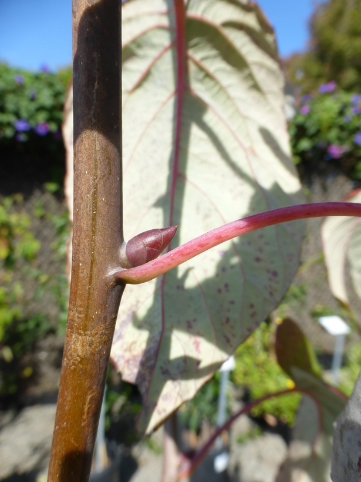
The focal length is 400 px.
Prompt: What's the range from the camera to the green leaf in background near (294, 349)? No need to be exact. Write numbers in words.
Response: two hundred forty-seven millimetres

